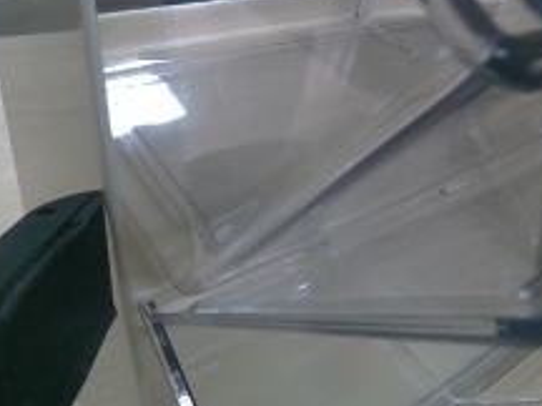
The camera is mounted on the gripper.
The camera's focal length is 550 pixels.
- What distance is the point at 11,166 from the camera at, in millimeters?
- 309 mm
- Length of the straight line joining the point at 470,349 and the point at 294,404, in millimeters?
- 93 mm
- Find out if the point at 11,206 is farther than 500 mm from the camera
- No
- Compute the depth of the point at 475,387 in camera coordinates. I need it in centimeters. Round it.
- 25 cm
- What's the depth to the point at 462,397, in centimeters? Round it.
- 24 cm
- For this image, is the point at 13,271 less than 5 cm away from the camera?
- No
